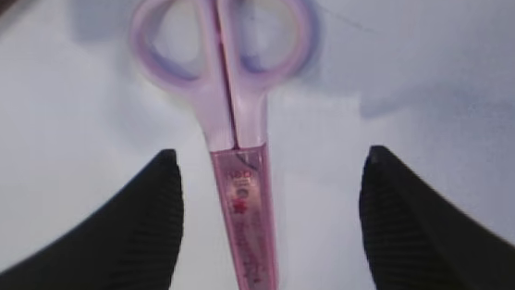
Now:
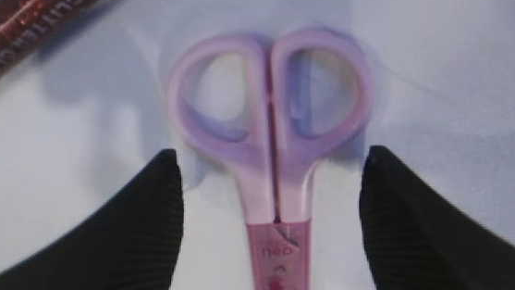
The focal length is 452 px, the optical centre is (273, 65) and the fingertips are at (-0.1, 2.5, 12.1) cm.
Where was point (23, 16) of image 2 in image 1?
out of view
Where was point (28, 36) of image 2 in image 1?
out of view
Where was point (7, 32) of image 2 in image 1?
out of view
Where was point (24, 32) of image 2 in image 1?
out of view
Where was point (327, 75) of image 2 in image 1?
[269, 15]
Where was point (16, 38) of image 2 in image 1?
out of view
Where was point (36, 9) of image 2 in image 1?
out of view
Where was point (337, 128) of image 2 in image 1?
[281, 63]
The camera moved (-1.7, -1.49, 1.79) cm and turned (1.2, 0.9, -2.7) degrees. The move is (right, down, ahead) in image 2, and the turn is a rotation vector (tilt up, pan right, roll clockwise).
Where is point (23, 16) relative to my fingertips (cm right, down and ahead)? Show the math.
Match in image 1: out of view, so can't triangulate
Estimated depth ≈ 10.3 cm
Right of the camera = (x - centre x) × depth / focal length = (23 - 273) × 10.3 / 452 = -5.7 cm
Down from the camera = (y - centre y) × depth / focal length = (16 - 65) × 10.3 / 452 = -1.1 cm
Offset = (right, down, depth) - fingertips = (-5.7, -1.1, 10.3) - (-0.1, 2.5, 12.1) = (-5.6, -3.6, -1.8) cm
If I closed now, would that point be between the fingertips? no
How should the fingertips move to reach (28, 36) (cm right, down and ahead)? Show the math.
Match in image 1: out of view, so can't triangulate
Estimated depth ≈ 10.5 cm
Right of the camera = (x - centre x) × depth / focal length = (28 - 273) × 10.5 / 452 = -5.7 cm
Down from the camera = (y - centre y) × depth / focal length = (36 - 65) × 10.5 / 452 = -0.7 cm
Offset = (right, down, depth) - fingertips = (-5.7, -0.7, 10.5) - (-0.1, 2.5, 12.1) = (-5.6, -3.2, -1.6) cm
If I closed now, would that point be between the fingertips? no
